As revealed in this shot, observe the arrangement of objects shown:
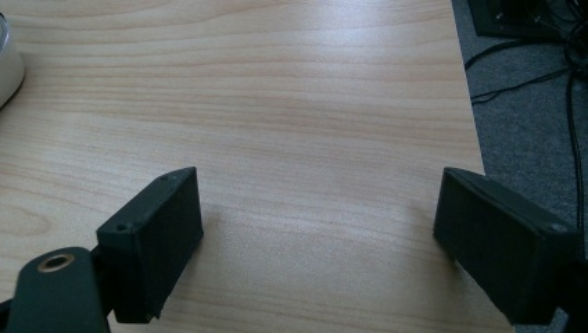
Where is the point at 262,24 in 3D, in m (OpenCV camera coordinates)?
(-0.016, -0.073, 0.154)

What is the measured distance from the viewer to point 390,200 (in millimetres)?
108

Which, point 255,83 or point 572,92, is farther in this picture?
point 572,92

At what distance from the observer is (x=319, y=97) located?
13.1 centimetres

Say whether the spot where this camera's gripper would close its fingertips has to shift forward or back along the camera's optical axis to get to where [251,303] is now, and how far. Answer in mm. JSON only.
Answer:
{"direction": "back", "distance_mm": 21}

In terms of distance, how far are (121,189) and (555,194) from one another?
111.8cm

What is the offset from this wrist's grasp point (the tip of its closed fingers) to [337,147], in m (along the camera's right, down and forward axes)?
(0.009, -0.014, 0.006)

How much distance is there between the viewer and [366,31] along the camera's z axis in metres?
0.151

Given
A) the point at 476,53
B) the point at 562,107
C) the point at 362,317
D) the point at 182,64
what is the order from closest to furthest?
1. the point at 362,317
2. the point at 182,64
3. the point at 562,107
4. the point at 476,53

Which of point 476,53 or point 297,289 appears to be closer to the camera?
point 297,289

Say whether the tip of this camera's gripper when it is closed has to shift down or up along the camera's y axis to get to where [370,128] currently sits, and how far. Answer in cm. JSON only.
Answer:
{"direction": "up", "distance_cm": 2.2}

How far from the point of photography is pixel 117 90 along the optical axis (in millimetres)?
133

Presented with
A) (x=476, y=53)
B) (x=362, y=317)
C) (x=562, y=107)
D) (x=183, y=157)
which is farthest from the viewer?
(x=476, y=53)

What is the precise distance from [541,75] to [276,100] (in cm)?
135.4

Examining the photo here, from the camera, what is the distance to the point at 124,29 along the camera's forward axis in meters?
0.153

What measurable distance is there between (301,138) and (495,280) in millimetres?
78

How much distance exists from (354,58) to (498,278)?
0.108 meters

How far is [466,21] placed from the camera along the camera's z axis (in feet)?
4.042

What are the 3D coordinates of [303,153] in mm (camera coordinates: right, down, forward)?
(4, -5, 117)

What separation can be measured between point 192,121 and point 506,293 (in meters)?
0.116

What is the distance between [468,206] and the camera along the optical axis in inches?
2.98

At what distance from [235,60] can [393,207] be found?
97 mm

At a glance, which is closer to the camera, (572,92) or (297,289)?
(297,289)

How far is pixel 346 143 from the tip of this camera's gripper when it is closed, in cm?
2.1

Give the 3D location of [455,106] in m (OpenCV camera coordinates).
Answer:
(0.069, -0.026, 0.128)

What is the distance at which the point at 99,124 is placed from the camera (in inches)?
4.92

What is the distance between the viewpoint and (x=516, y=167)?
0.911 metres
